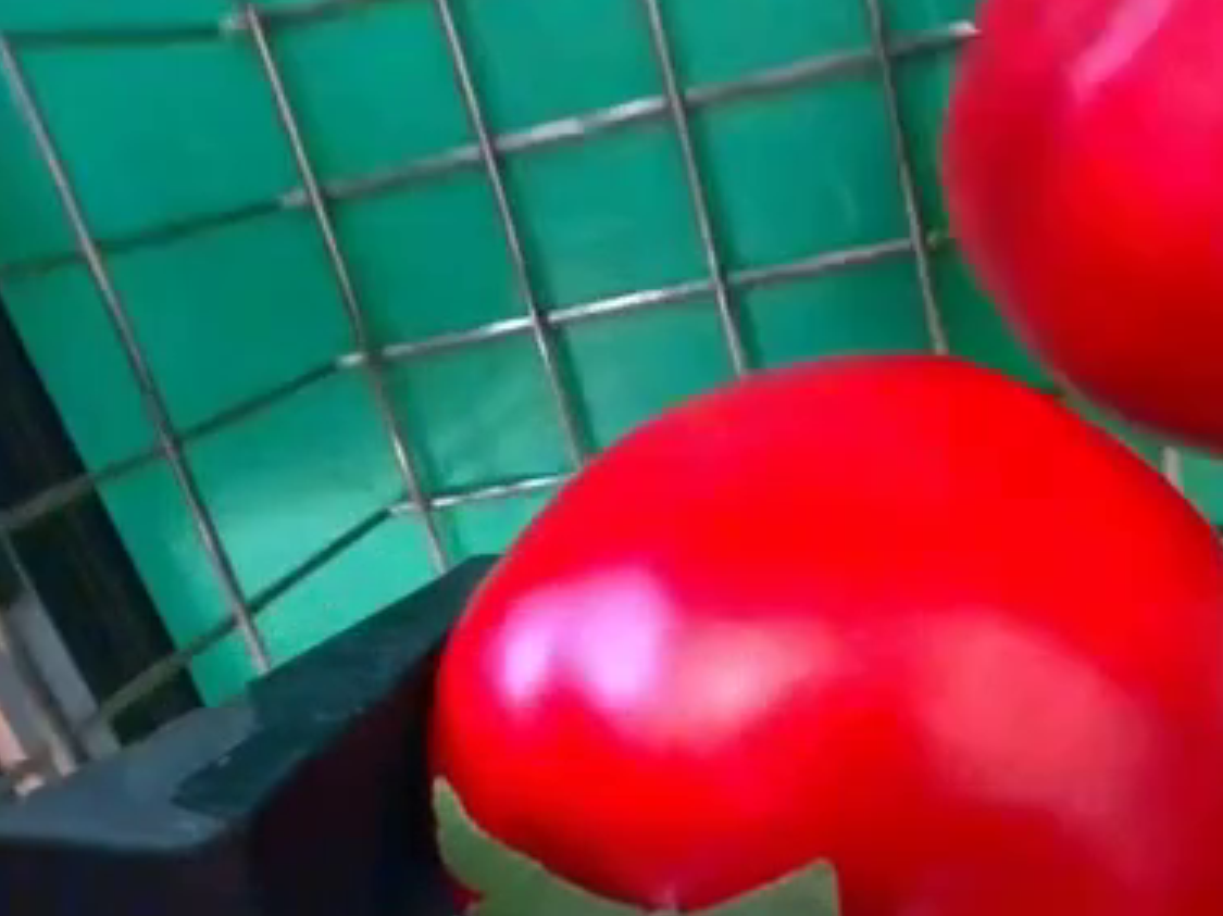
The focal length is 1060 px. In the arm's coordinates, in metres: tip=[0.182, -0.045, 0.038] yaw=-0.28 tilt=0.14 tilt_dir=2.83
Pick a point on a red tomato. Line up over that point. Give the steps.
Red tomato: pixel (875, 686)
Spot straight below the gripper: (847, 601)
Gap right in the image: about 0.003 m
Gap up in the image: about 0.019 m, ignoring height (the point only appears below the landing spot because of the viewpoint)
Image right, in the arm's axes = (cos(yaw), sin(yaw)) = (cos(-0.28), sin(-0.28)) = (0.961, -0.276)
Image up, in the arm's axes = (-sin(yaw), cos(yaw)) = (0.276, 0.961)
Move = gap right * image right + gap up * image up = 0.003 * (0.961, -0.276) + 0.019 * (0.276, 0.961) = (0.008, 0.017) m
New position = tip + move = (0.182, -0.045) + (0.008, 0.017) = (0.190, -0.028) m
Distance to move = sqrt(0.008^2 + 0.017^2) = 0.019 m
Already lined up (within 0.02 m)? 0.019 < 0.02, so yes
